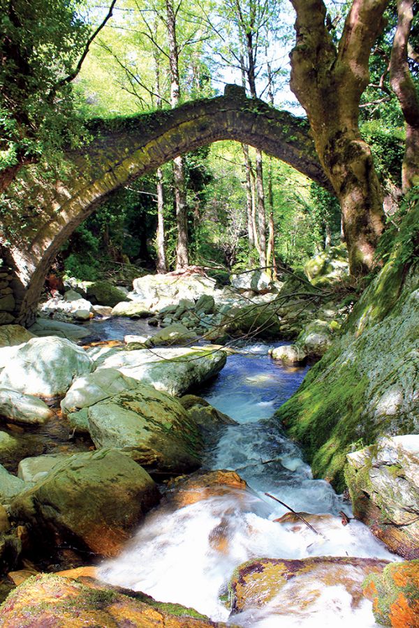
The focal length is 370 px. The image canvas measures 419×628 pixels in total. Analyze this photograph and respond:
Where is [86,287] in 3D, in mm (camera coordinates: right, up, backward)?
(-5053, 1080, -15438)

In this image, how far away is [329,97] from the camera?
4.61 m

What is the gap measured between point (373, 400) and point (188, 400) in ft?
9.55

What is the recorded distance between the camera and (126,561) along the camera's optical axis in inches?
94.3

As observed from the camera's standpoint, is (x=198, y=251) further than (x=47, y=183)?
Yes

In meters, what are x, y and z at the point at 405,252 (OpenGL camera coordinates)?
(1.69, 0.53, -3.22)

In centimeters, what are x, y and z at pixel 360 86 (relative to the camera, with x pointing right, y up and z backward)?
(183, 276, -454)

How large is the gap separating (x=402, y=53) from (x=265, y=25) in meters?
12.5

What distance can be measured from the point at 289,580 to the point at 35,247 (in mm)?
8135

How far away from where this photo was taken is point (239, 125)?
9250 millimetres

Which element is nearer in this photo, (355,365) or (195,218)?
(355,365)

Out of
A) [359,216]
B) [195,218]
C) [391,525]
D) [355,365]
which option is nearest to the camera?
[391,525]

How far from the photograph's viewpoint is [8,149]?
604 centimetres

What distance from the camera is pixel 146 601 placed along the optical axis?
1931 mm

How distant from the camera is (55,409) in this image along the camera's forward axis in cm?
522

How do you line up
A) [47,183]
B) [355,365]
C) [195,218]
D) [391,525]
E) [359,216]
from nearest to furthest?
1. [391,525]
2. [355,365]
3. [359,216]
4. [47,183]
5. [195,218]

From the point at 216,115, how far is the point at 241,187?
17229 mm

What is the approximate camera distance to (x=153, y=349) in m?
7.71

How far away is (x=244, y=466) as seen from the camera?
12.2ft

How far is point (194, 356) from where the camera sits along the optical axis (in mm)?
6488

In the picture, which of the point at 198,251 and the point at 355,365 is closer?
the point at 355,365

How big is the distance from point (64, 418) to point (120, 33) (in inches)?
719

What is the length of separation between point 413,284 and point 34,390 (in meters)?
5.12
